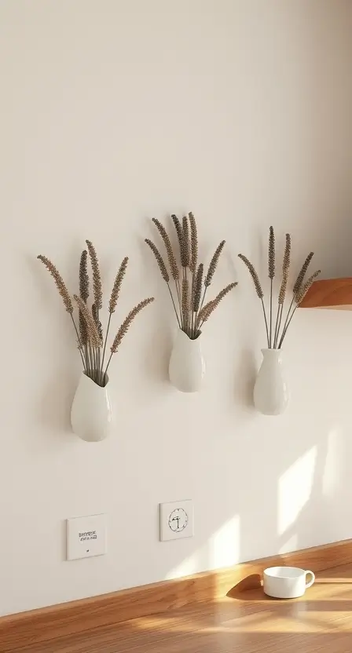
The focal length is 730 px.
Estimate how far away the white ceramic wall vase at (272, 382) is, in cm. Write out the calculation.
Edges: (270, 349), (270, 415)
True size: about 15.7 cm
Apparent size = 415 - 349 = 66 px
Depth = focal length * true size / apparent size = 730 * 15.7 / 66 = 173.7 cm
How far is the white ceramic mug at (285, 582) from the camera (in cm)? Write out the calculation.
Edges: (262, 580), (314, 582)
True size: about 11.7 cm
Apparent size = sqrt((314 - 262)^2 + (582 - 580)^2) = 52 px
Depth = focal length * true size / apparent size = 730 * 11.7 / 52 = 164.2 cm
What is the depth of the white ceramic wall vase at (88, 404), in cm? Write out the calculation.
Edges: (87, 376), (87, 442)
True size: about 12.9 cm
Apparent size = 442 - 376 = 66 px
Depth = focal length * true size / apparent size = 730 * 12.9 / 66 = 142.7 cm
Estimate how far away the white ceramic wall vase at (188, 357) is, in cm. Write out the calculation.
Edges: (188, 336), (179, 391)
True size: about 12.0 cm
Apparent size = sqrt((188 - 179)^2 + (391 - 336)^2) = 56 px
Depth = focal length * true size / apparent size = 730 * 12.0 / 56 = 156.4 cm
